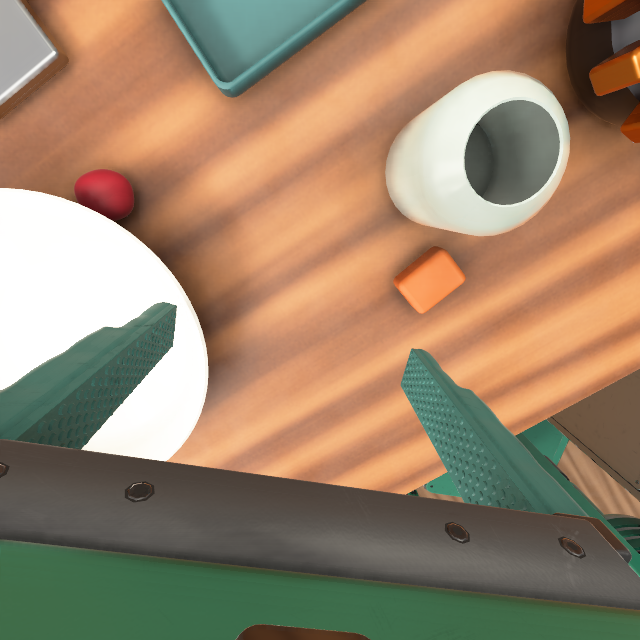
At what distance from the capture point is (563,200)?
247mm

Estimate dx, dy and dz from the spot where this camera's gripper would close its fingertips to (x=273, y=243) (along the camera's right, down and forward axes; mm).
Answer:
(-17, -65, 40)

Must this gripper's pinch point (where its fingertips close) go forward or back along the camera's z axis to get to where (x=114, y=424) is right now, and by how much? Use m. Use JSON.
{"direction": "forward", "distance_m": 0.062}

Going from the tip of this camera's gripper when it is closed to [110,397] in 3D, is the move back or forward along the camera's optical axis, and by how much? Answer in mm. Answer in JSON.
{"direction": "back", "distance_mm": 74}

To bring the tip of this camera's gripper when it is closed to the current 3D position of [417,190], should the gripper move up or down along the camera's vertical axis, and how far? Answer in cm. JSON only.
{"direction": "up", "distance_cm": 7.8}

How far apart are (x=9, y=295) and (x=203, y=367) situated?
0.462ft

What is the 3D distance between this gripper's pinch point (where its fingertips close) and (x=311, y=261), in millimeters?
71

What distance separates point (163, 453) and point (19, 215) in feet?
0.540

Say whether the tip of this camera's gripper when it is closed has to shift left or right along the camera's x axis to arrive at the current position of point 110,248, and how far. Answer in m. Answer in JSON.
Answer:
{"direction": "left", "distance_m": 0.115}

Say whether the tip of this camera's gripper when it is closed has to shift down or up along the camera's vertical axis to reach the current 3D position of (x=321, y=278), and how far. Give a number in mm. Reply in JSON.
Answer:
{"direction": "up", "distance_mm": 43}

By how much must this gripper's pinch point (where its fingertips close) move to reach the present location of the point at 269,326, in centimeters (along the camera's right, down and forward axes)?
(-2.2, -1.0, 5.8)

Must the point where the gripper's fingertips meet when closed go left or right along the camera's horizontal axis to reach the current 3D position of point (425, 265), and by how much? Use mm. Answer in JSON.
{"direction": "right", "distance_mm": 81}

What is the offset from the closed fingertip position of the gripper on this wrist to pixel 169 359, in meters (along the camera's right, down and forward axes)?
(-0.089, 0.012, 0.050)

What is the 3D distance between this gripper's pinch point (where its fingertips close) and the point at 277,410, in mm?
97

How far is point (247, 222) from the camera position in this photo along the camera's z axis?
0.795ft

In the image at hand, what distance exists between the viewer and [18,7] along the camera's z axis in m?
0.192

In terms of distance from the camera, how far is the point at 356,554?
62mm

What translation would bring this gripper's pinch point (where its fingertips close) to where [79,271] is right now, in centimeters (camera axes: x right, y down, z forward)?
(-14.0, -4.6, 3.3)

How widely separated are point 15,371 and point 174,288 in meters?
0.143

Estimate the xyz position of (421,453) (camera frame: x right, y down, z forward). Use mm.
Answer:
(83, 109, 304)
